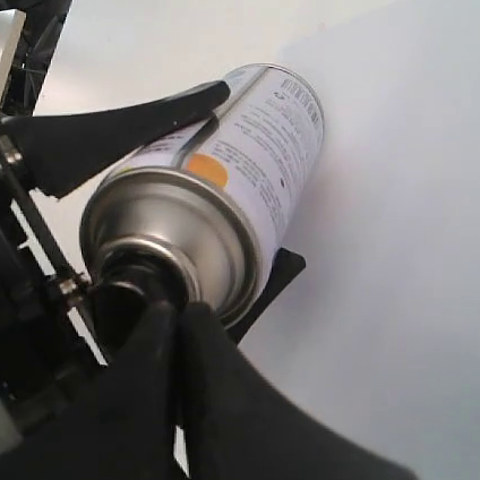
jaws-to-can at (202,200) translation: 7 millimetres right, then 30 millimetres up, then 30 millimetres forward.
